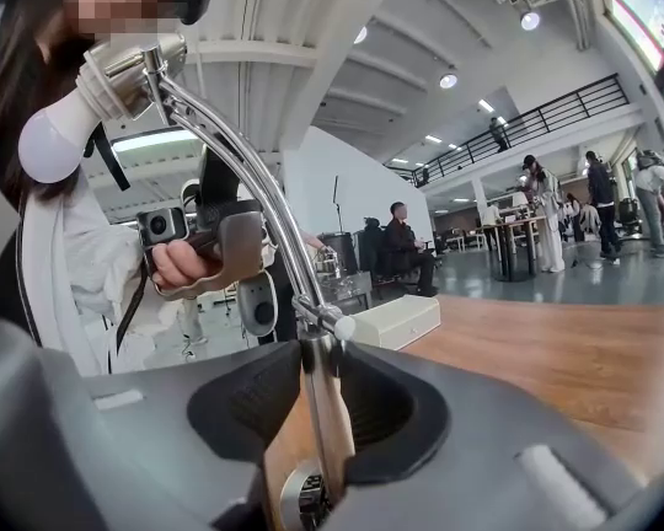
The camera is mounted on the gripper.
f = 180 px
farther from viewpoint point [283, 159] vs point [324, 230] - Point [324, 230].
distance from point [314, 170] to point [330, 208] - 2.5 feet.
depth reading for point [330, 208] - 10.2 feet.
